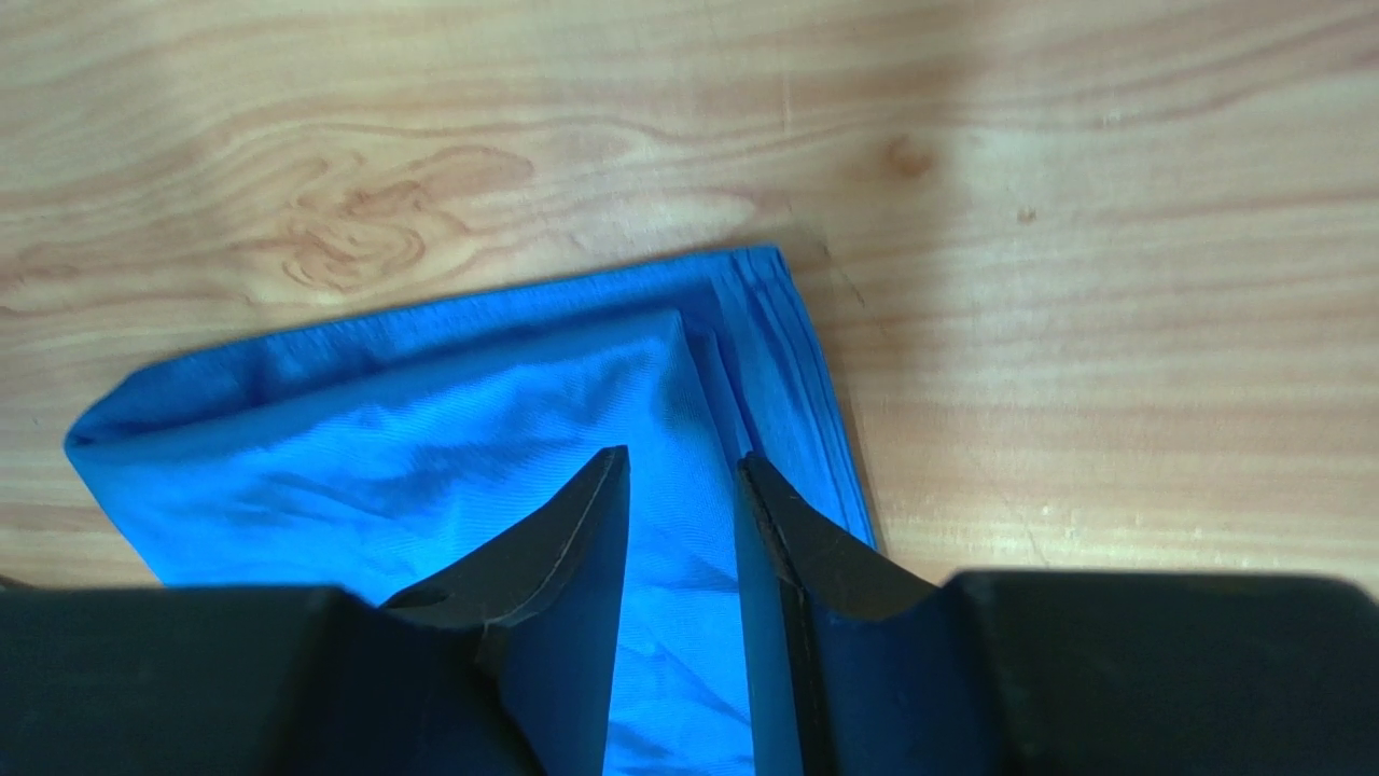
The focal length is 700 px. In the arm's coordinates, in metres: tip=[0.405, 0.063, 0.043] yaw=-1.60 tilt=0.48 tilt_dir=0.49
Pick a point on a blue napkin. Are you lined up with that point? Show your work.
Blue napkin: pixel (323, 454)
Going straight down, the gripper lands at: (700, 419)
Error right in the picture ≈ -0.112 m
Error up in the picture ≈ -0.025 m
Picture right, in the arm's axes = (cos(yaw), sin(yaw)) = (cos(-1.60), sin(-1.60)) = (-0.029, -1.000)
Picture up, in the arm's axes = (-sin(yaw), cos(yaw)) = (1.000, -0.029)
Move = error right × picture right + error up × picture up = -0.112 × (-0.029, -1.000) + (-0.025) × (1.000, -0.029) = (-0.022, 0.113) m
Target = tip + move = (0.405, 0.063) + (-0.022, 0.113) = (0.383, 0.176) m
Length of the move = √((-0.022)² + 0.113²) = 0.115 m
Lined up (within 0.02 m)? 0.115 ≥ 0.02, so no
